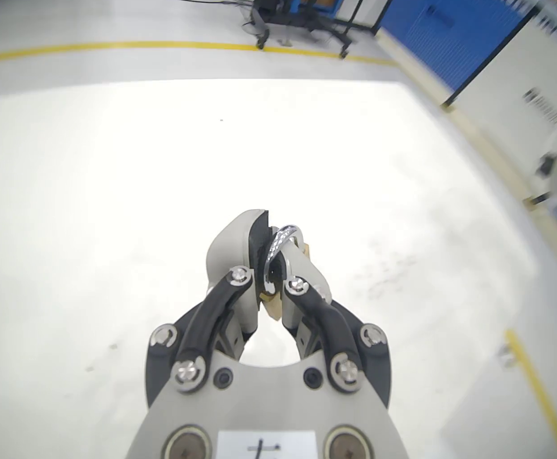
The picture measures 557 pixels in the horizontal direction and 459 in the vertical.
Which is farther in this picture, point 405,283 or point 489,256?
point 489,256

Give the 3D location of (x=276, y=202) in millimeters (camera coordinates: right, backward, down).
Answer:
(-3, -287, -36)

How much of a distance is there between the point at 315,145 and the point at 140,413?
1.294ft

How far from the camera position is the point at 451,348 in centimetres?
28.6

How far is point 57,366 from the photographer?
0.15m

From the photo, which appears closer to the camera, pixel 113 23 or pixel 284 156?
pixel 284 156

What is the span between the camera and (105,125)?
250 mm

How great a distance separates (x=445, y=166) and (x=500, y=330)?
349 millimetres

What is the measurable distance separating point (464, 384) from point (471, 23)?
134.43 inches

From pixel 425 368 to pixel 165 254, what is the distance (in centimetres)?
34.1

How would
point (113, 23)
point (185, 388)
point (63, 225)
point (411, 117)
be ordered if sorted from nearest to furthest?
point (185, 388), point (63, 225), point (411, 117), point (113, 23)

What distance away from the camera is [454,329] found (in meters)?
0.30

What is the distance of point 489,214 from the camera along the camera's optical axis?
46.7 cm

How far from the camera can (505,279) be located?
39.5 centimetres

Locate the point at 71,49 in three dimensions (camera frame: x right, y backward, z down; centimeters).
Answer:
(-131.8, -118.2, -115.5)

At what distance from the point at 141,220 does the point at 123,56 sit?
1.78 meters

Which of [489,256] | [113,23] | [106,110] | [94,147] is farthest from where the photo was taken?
[113,23]

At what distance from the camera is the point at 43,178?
0.20 meters

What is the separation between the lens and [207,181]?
0.27 meters

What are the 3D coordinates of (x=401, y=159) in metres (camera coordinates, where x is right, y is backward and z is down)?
(0.248, -0.431, -0.141)

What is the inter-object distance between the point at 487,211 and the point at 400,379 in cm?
45.9

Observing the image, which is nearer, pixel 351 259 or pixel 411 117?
pixel 351 259

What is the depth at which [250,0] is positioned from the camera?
2184 mm
